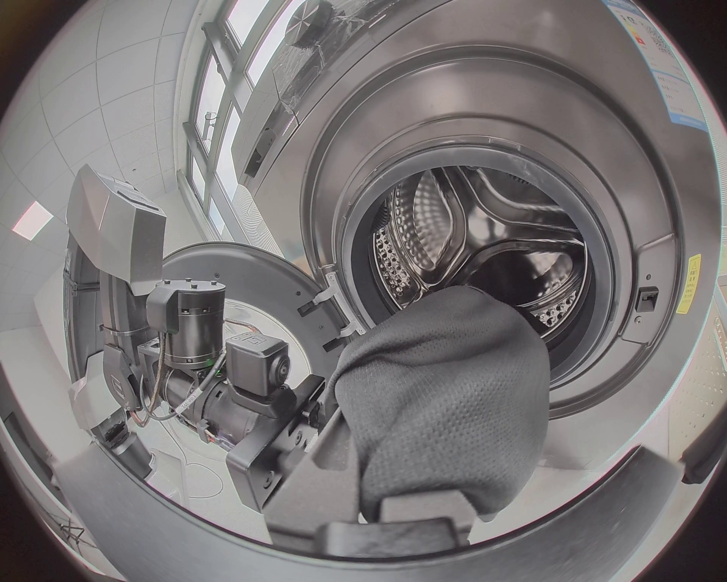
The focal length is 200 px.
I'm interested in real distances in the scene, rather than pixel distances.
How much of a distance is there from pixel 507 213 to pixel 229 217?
2.663m

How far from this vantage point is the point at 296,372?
32.9 centimetres

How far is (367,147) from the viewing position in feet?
0.540

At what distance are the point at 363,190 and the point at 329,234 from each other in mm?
94

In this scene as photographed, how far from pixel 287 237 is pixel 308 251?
2.01 inches

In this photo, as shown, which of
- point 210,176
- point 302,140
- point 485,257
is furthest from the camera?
point 210,176

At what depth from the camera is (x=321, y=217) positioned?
0.258 m

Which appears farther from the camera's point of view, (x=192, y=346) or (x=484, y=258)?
(x=484, y=258)

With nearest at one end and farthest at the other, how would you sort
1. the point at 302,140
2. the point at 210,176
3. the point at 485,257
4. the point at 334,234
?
the point at 302,140, the point at 334,234, the point at 485,257, the point at 210,176

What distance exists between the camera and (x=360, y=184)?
7.38 inches

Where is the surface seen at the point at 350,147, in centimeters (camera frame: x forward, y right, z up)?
(17.3, -1.4, 14.5)

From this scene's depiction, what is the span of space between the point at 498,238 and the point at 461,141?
1.074 ft

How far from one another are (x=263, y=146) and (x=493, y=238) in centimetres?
45.5

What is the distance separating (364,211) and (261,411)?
0.658 feet

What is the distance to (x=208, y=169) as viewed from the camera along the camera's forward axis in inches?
69.73

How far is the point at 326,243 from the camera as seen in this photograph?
0.281m

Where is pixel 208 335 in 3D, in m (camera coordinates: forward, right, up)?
(0.132, -0.126, -0.036)

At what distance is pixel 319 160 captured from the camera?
7.81 inches

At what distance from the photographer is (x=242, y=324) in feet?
0.925

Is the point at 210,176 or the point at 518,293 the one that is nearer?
the point at 518,293

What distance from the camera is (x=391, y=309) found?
14.00 inches

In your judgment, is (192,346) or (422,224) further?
(422,224)

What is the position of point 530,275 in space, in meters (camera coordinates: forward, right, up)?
(0.380, 0.391, 0.036)
